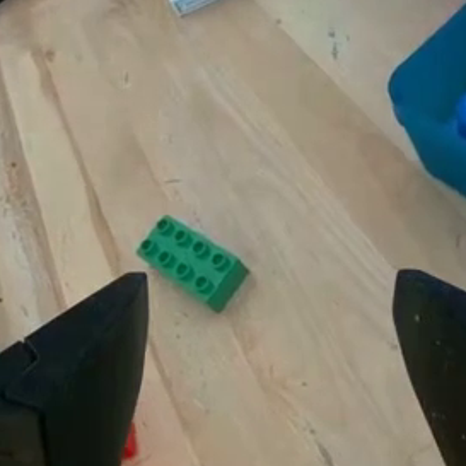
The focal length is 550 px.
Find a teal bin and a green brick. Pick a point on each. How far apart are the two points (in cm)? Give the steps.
Teal bin: pixel (441, 89), depth ≈ 29.7 cm
Green brick: pixel (192, 263), depth ≈ 32.4 cm
Difference across the image ≈ 16.7 cm
Depth difference = 32.4 - 29.7 = 2.7 cm
Total distance = √(difference across the image² + depth difference²) = √(16.7² + 2.7²) = 16.9 cm
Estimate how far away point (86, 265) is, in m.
0.379
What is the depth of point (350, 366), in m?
0.277
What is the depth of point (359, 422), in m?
0.262
